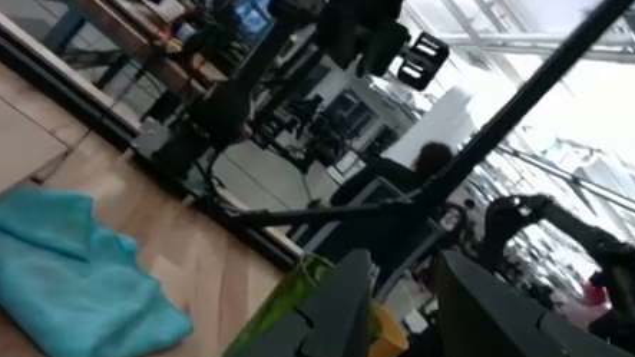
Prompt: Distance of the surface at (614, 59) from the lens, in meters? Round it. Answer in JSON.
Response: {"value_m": 3.23}

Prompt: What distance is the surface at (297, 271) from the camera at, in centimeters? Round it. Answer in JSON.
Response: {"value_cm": 36}

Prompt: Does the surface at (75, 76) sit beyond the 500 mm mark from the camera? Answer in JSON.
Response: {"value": true}

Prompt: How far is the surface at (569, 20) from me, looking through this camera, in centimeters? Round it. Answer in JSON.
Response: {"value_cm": 348}

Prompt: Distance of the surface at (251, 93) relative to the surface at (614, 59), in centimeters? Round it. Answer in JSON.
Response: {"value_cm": 347}

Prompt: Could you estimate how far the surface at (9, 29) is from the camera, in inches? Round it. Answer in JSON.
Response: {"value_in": 30}

